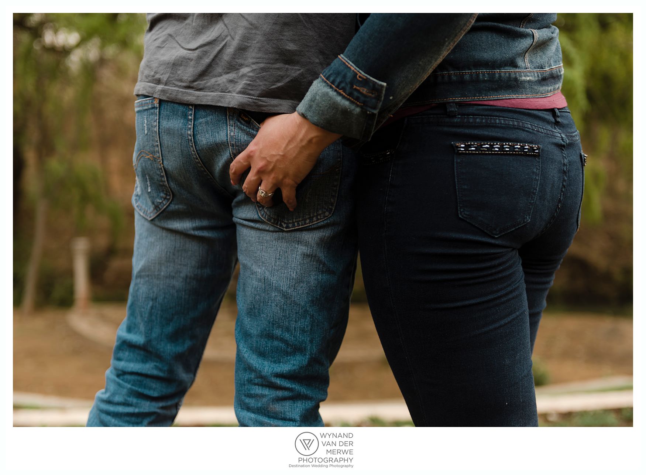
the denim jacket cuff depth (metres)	1.23
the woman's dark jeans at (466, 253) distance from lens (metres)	1.26
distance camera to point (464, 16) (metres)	1.21
